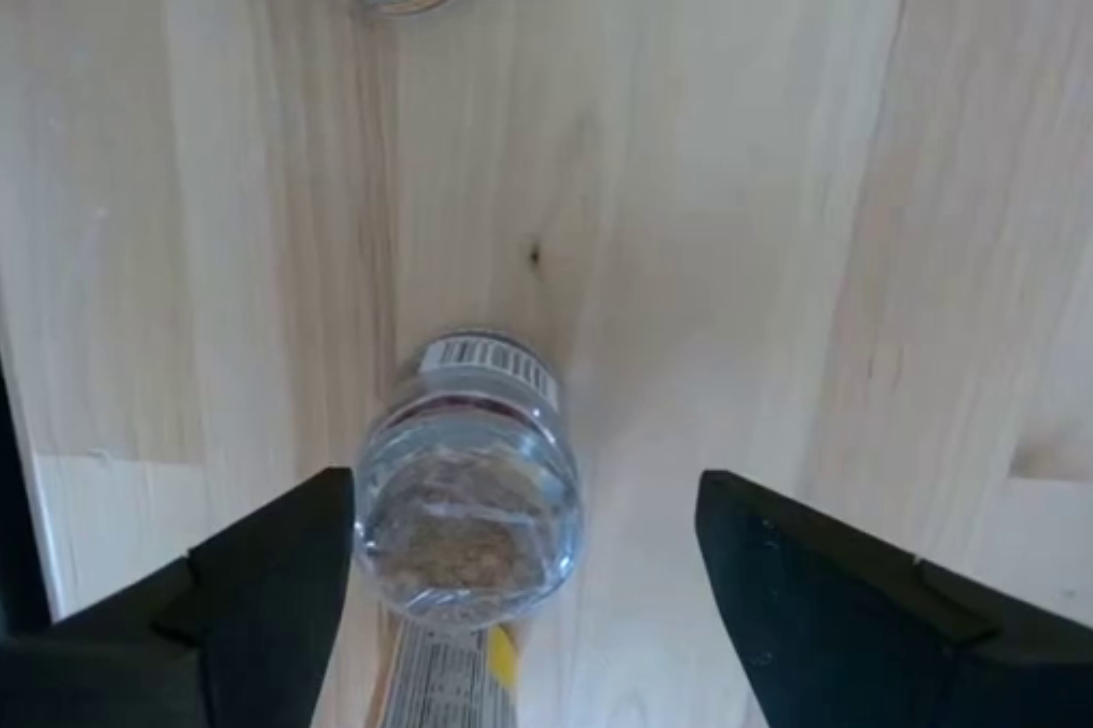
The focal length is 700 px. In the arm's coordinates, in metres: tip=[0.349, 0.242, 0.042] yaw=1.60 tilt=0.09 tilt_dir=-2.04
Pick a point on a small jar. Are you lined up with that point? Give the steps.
Small jar: pixel (467, 479)
Spot straight below the gripper: (534, 490)
Error right in the image ≈ -0.011 m
Error up in the image ≈ 0.001 m
Image right, in the arm's axes = (cos(yaw), sin(yaw)) = (cos(1.60), sin(1.60)) = (-0.029, 1.000)
Image up, in the arm's axes = (-sin(yaw), cos(yaw)) = (-1.000, -0.029)
Move = error right × image right + error up × image up = -0.011 × (-0.029, 1.000) + 0.001 × (-1.000, -0.029) = (-0.001, -0.011) m
Goal = tip + move = (0.349, 0.242) + (-0.001, -0.011) = (0.348, 0.231) m
Distance to move = √((-0.001)² + (-0.011)²) = 0.011 m
Lined up (within 0.02 m)? 0.011 < 0.02, so yes
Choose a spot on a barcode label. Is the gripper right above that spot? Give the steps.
Barcode label: pixel (449, 718)
Spot straight below the gripper: (534, 490)
Error right in the image ≈ -0.015 m
Error up in the image ≈ -0.058 m
Image right, in the arm's axes = (cos(yaw), sin(yaw)) = (cos(1.60), sin(1.60)) = (-0.029, 1.000)
Image up, in the arm's axes = (-sin(yaw), cos(yaw)) = (-1.000, -0.029)
Move = error right × image right + error up × image up = -0.015 × (-0.029, 1.000) + (-0.058) × (-1.000, -0.029) = (0.058, -0.013) m
Goal = tip + move = (0.349, 0.242) + (0.058, -0.013) = (0.407, 0.229) m
Distance to move = √(0.058² + (-0.013)²) = 0.059 m
Lined up (within 0.02 m)? 0.059 ≥ 0.02, so no
